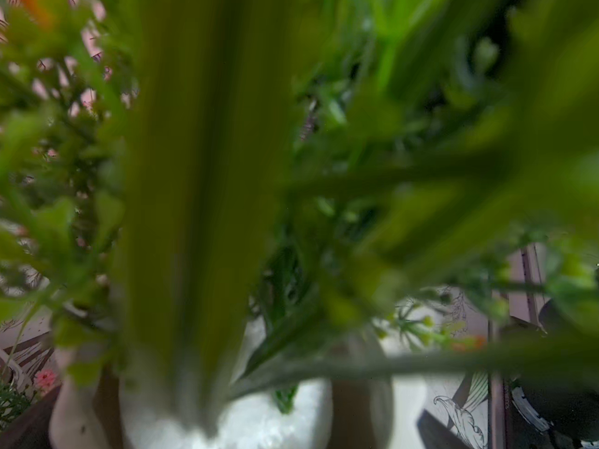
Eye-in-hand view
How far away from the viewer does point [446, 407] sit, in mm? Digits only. 348
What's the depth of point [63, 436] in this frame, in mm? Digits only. 56
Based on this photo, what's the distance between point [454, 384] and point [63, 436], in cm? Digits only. 39.4
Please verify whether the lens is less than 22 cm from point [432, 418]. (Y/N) Y
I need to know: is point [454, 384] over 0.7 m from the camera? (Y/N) N
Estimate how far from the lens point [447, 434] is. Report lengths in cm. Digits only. 8.7
